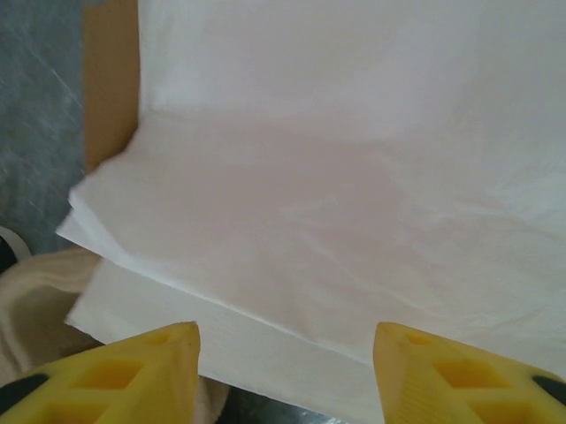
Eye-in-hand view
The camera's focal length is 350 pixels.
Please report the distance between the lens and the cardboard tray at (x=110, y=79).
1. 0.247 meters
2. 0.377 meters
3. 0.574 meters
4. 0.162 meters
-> 4
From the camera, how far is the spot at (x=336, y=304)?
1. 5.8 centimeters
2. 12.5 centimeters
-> 2
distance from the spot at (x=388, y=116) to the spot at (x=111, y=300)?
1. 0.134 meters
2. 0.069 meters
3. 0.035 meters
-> 1
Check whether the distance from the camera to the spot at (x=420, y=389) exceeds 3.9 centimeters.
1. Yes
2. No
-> 1
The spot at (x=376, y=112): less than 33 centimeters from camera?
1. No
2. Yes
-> 2
